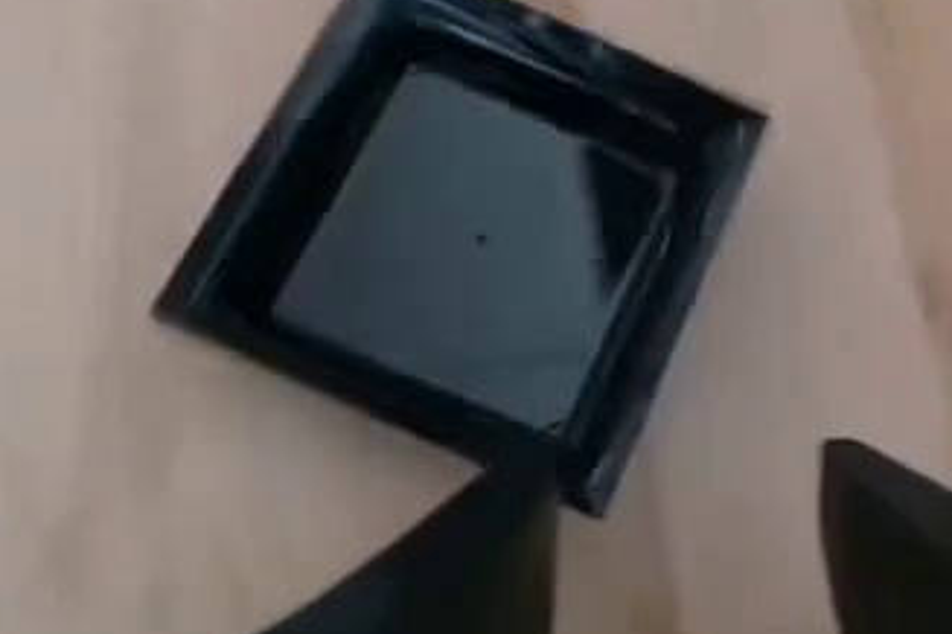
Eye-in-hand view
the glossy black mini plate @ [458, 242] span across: 6 cm.
